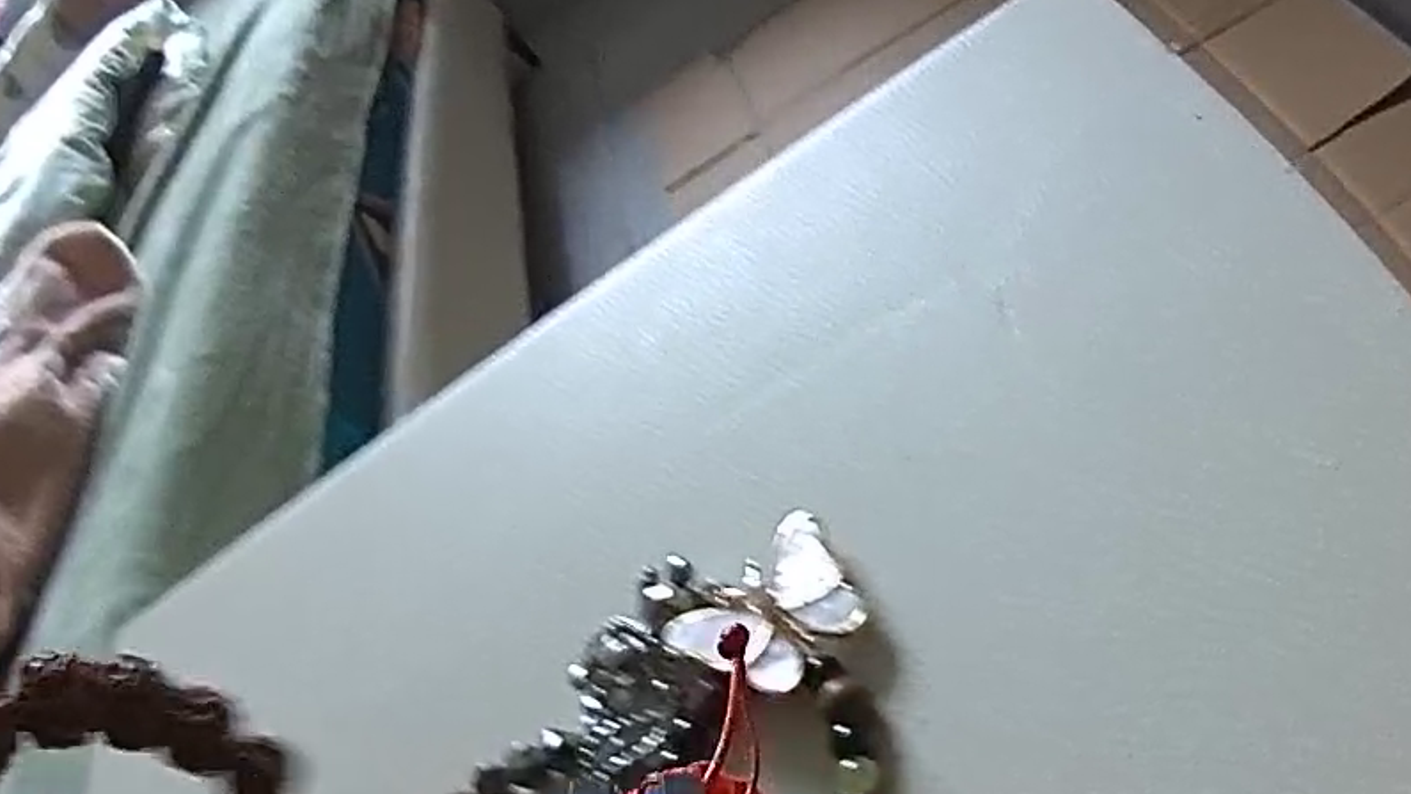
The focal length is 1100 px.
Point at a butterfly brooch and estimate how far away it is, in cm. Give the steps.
Pixel: (797, 597)
Edges: (708, 665), (838, 563)
Size in pixels = √((838 − 708)² + (665 − 563)²) = 165 px
Physical size ≈ 3.3 cm
Distance = focal length × physical size / size in pixels = 1100 × 3.3 / 165 = 22.0 cm
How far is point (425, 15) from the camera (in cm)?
124.9
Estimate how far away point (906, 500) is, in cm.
21.5
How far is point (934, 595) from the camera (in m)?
0.20
